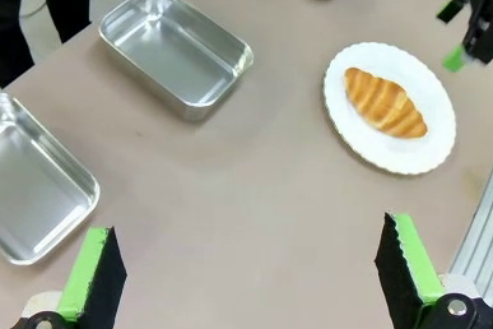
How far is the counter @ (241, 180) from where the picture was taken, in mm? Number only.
563

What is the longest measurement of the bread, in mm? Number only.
143

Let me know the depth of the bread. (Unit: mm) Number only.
622

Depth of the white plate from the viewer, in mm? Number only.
605

